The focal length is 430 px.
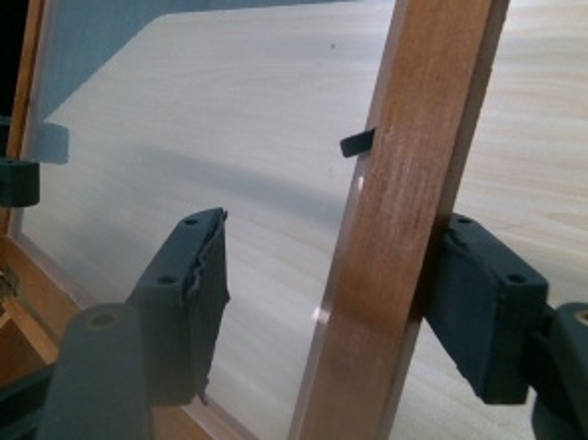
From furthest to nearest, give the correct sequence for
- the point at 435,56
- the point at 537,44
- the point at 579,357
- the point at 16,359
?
the point at 537,44, the point at 16,359, the point at 435,56, the point at 579,357

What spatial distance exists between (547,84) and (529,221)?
9.2 cm

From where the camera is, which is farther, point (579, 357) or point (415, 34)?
point (415, 34)

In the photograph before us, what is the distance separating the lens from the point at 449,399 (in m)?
0.163

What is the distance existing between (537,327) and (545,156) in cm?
16.5

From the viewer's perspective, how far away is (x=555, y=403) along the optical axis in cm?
6.9

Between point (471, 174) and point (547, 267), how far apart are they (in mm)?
61

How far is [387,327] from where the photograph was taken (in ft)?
0.275

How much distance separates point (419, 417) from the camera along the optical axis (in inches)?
6.41

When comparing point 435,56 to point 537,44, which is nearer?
point 435,56

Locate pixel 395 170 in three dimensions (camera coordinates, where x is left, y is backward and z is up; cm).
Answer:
(-2.0, -8.5, 1.0)

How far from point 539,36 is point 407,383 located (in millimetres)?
220

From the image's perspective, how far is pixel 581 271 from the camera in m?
0.171

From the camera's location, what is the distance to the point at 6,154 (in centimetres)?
25.2

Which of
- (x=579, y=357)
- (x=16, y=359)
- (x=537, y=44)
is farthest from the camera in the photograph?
(x=537, y=44)

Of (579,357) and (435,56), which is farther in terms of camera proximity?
(435,56)

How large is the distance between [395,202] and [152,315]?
0.049 metres

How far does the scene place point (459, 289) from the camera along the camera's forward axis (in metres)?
0.082

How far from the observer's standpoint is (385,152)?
8.6cm

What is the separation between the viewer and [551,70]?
9.42 inches

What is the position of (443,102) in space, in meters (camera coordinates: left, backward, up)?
(-0.028, -0.081, 0.022)

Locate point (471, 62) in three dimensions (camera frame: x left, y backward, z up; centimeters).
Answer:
(-3.2, -7.9, 2.9)
